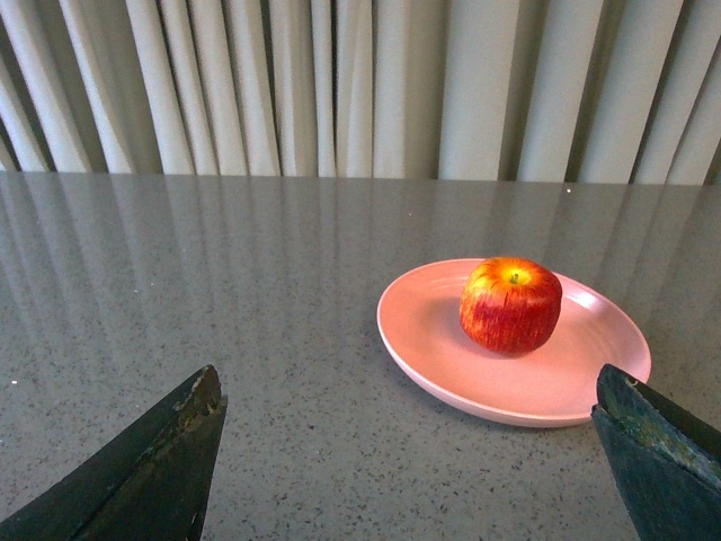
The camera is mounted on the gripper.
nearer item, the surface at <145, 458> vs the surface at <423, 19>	surface at <145, 458>
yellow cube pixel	yellow cube not found
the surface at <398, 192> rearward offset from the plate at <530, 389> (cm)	37.9
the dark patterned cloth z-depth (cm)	not in this picture
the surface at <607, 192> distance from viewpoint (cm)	70.3
